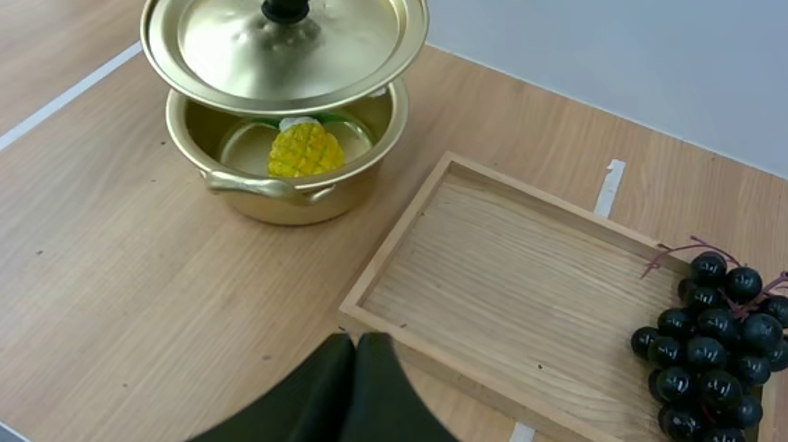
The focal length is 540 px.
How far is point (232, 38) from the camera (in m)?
0.320
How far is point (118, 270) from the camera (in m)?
0.366
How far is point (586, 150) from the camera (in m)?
0.477
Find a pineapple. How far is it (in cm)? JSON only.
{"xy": [301, 148], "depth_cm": 37.3}
